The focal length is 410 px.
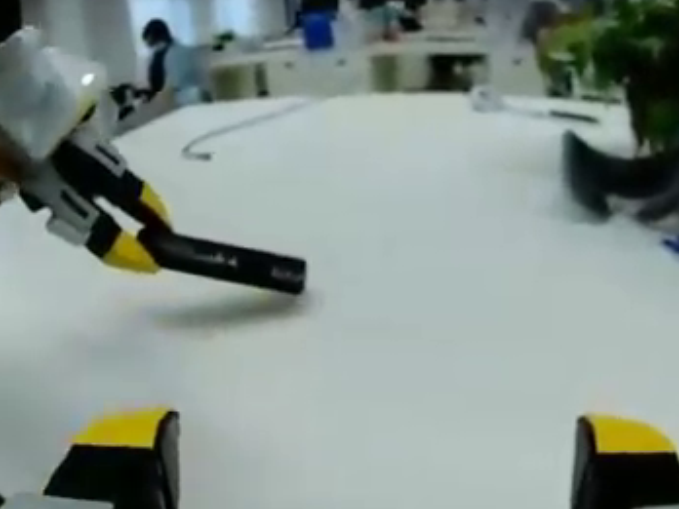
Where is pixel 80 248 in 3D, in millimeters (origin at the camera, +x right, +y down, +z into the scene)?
(-345, 0, 472)

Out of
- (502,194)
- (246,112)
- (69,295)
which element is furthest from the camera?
(246,112)

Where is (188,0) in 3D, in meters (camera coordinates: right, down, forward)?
(-1.816, -2.855, 3.859)

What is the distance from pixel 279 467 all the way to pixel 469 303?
193 mm

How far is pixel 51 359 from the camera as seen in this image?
0.298 meters

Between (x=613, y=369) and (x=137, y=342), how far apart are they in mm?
370

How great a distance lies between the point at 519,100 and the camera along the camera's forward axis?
90.7cm

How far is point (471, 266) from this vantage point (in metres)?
0.361

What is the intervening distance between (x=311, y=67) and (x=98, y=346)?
8.341ft

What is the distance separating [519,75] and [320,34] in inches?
62.80

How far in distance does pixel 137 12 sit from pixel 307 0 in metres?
1.887

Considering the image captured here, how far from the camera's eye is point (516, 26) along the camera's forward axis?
2.477 metres

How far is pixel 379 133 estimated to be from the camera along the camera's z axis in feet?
2.402

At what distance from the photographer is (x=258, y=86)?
2.905 meters

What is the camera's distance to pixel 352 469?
212mm

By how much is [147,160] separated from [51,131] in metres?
0.612

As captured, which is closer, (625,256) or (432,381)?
(432,381)

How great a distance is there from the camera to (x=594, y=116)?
757 millimetres

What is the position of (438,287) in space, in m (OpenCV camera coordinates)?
(0.083, 0.029, 0.343)

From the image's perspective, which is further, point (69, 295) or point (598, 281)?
point (69, 295)

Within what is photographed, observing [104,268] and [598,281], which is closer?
[598,281]

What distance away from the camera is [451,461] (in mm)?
207

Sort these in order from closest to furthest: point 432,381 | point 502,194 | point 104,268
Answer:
1. point 432,381
2. point 104,268
3. point 502,194
